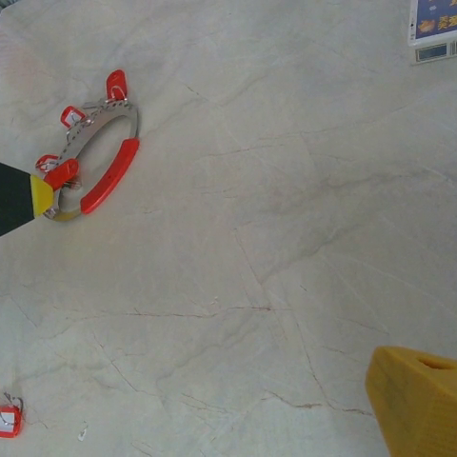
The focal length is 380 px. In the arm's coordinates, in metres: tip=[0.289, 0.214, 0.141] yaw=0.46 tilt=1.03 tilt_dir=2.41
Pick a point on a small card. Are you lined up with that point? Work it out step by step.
Small card: at (445, 29)
Spot straight below the gripper: (313, 393)
Gap right in the picture ≈ 0.106 m
Gap up in the picture ≈ 0.174 m
Picture right, in the arm's axes = (cos(yaw), sin(yaw)) = (cos(0.46), sin(0.46)) = (0.896, 0.444)
Picture up, in the arm's axes = (-sin(yaw), cos(yaw)) = (-0.444, 0.896)
Move = gap right · picture right + gap up · picture up = 0.106 · (0.896, 0.444) + 0.174 · (-0.444, 0.896) = (0.018, 0.203) m
New position = tip + move = (0.289, 0.214) + (0.018, 0.203) = (0.307, 0.417) m
Length of the move = √(0.018² + 0.203²) = 0.204 m
Lined up (within 0.02 m)? 0.204 ≥ 0.02, so no
